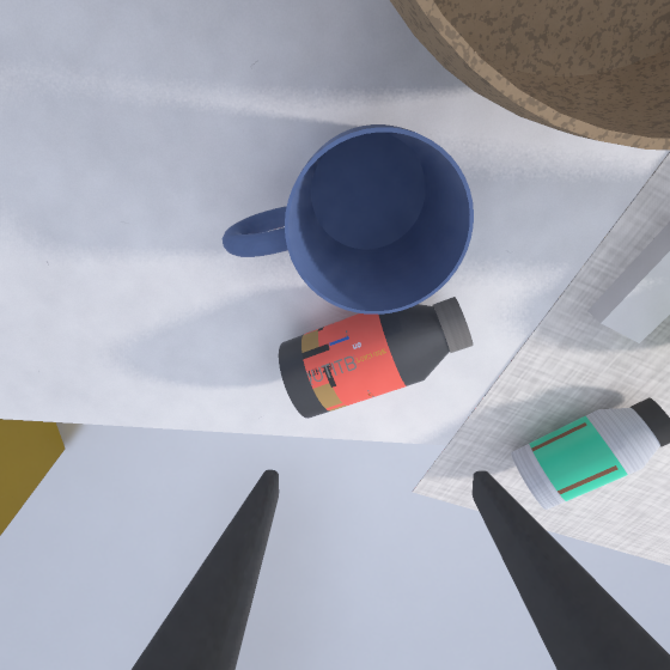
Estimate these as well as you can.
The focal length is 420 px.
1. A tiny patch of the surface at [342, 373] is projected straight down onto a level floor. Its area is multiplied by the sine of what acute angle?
About 70°
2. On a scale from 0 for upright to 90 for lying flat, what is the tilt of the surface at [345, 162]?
About 90°
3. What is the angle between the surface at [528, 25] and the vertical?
About 90°
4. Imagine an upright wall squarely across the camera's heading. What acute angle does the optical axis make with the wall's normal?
About 59°
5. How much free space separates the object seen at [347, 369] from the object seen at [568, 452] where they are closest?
About 11 centimetres
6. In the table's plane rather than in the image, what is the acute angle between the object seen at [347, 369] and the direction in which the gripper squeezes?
About 23°
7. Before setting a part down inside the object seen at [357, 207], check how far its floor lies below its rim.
About 7 centimetres
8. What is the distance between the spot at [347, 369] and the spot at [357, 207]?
About 9 centimetres
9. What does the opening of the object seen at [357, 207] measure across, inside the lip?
About 7 centimetres
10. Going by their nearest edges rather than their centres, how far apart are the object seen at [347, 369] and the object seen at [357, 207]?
About 2 centimetres
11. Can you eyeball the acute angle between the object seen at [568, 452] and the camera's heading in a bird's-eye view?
About 50°
